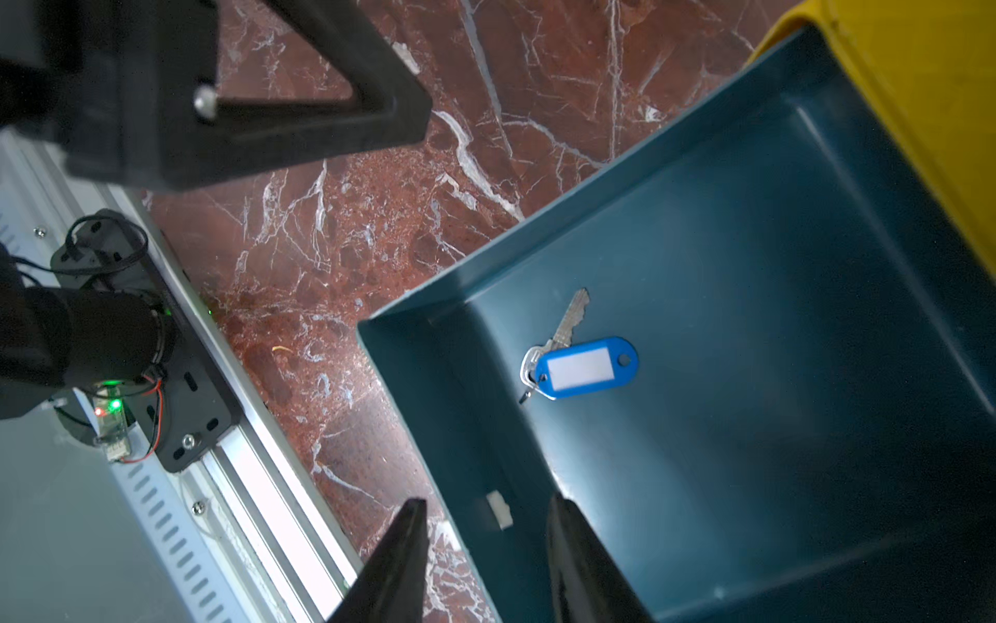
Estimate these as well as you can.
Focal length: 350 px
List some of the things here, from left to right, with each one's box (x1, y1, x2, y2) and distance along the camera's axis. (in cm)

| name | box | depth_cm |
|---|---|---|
| dark teal box | [358, 30, 996, 621] | 15.0 |
| key with blue tag | [519, 288, 639, 404] | 17.3 |

